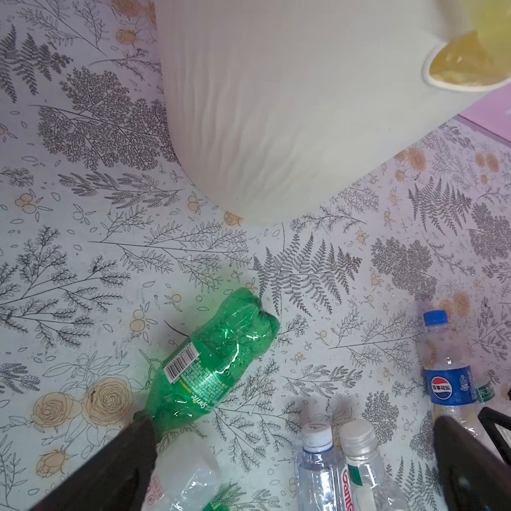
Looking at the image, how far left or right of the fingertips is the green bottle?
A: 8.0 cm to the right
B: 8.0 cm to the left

B

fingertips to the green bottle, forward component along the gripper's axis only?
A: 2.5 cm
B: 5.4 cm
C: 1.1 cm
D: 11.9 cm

D

